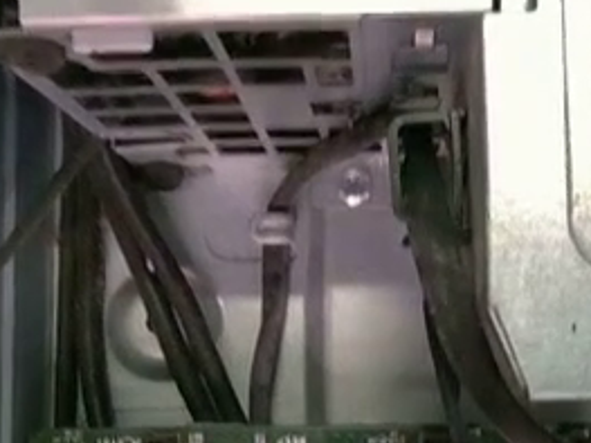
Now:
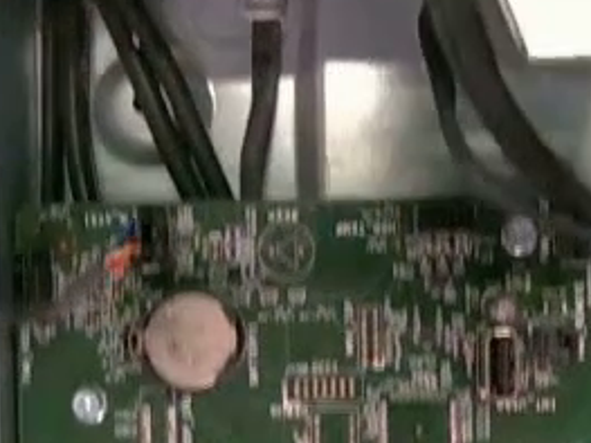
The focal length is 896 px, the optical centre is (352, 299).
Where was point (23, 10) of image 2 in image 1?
[42, 234]
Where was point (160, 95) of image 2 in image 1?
[172, 316]
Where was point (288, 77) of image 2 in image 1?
[297, 296]
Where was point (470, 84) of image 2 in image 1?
[476, 389]
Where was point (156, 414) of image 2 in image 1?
out of view
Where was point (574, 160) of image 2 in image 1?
hidden
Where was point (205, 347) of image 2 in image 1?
out of view
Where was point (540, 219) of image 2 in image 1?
out of view
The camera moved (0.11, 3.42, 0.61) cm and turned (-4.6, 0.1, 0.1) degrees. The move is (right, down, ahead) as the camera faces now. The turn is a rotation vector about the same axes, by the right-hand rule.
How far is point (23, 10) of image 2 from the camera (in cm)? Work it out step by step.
In image 1: (42, 234)
Lens distortion: small
Corrected for the turn = (42, 234) rotated by (4.6, -0.1, -0.1) degrees = (37, 162)
Parallax in y = 162 − 10 = 152 px
Pixels from centre = 162 − 299 = -137 px
Depth = (focal length × move down − pixels from centre × move ahead) / parallax = (896 × 3.42 − (-137) × 0.61) / 152 = (3064.32 − (-83.57)) / 152 = 3147.89 / 152 = 20.7 cm
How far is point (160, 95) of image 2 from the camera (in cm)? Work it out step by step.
In image 1: (172, 316)
Lens distortion: small
Corrected for the turn = (172, 316) rotated by (4.6, -0.1, -0.1) degrees = (170, 244)
Parallax in y = 244 − 95 = 149 px
Pixels from centre = 244 − 299 = -55 px
Depth = (focal length × move down − pixels from centre × move ahead) / parallax = (896 × 3.42 − (-55) × 0.61) / 149 = (3064.32 − (-33.55)) / 149 = 3097.87 / 149 = 20.8 cm
